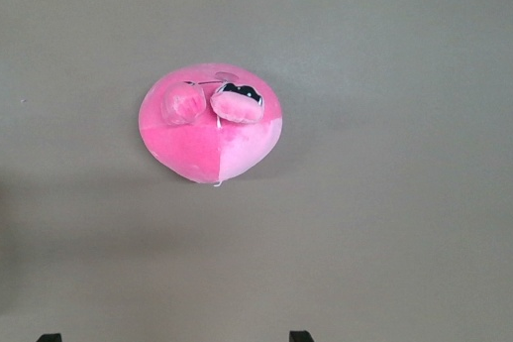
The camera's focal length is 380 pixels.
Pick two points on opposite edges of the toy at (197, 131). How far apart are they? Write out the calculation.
True size: about 16.1 cm
Edge pixels: (165, 164), (254, 75)
Size in pixels = sqrt((254 - 165)^2 + (164 - 75)^2) = 126 px
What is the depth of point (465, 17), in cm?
53.3
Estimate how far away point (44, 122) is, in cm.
58.3
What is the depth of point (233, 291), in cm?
63.1
